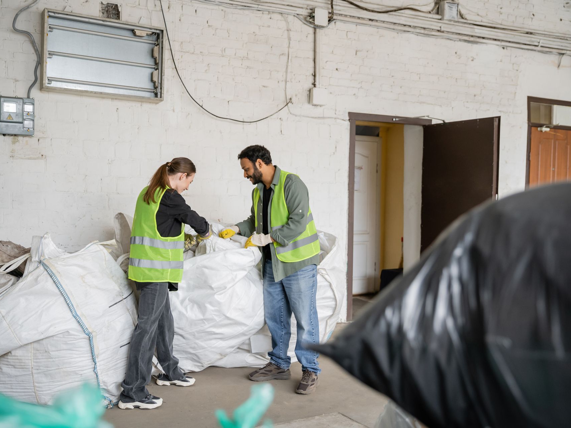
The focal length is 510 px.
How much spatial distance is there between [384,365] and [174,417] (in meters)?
2.38

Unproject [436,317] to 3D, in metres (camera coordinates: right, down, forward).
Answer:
(0.22, 0.15, 0.76)

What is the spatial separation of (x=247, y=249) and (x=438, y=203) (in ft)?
8.97

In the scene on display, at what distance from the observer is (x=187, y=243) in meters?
3.54

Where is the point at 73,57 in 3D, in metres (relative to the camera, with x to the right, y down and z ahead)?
(-1.64, -1.21, 3.95)

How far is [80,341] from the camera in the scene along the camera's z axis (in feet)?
9.22

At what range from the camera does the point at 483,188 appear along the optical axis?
490 cm

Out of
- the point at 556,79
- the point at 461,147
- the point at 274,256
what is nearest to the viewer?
the point at 274,256

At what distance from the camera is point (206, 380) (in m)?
3.45

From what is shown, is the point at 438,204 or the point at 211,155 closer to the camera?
the point at 211,155

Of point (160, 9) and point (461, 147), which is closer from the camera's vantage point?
point (160, 9)

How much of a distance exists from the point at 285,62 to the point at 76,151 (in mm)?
2011

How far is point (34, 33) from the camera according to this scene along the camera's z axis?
12.5 feet

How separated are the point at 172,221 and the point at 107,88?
161cm

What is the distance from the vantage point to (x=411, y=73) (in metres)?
5.28

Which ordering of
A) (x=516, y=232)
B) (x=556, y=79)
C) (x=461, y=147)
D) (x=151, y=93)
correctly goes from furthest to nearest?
(x=556, y=79) > (x=461, y=147) > (x=151, y=93) > (x=516, y=232)

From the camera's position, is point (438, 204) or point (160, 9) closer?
point (160, 9)

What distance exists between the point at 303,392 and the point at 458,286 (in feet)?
8.82

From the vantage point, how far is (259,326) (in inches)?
141

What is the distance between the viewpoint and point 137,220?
3061 millimetres

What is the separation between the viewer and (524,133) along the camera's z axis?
19.1ft

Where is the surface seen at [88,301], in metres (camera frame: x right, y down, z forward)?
(-1.11, 0.49, 2.89)

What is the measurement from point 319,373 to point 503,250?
2.94 meters
